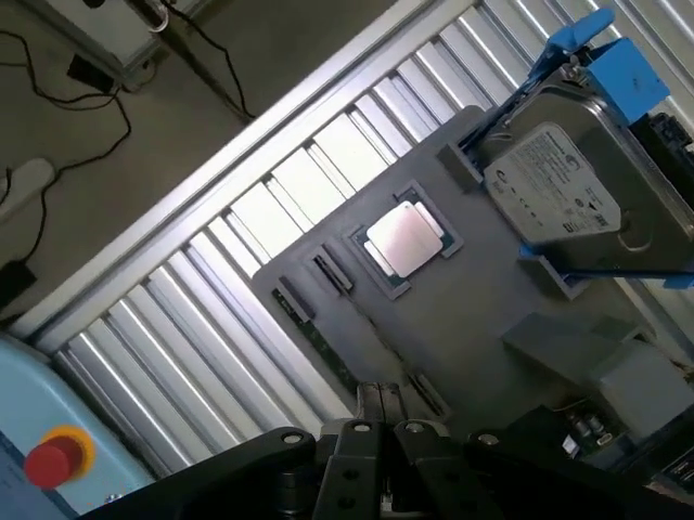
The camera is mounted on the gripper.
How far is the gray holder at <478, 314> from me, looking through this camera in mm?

Maybe 303 mm.

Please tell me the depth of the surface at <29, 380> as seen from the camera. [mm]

That's 283 mm.

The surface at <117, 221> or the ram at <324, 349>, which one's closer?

Closer: the ram at <324, 349>

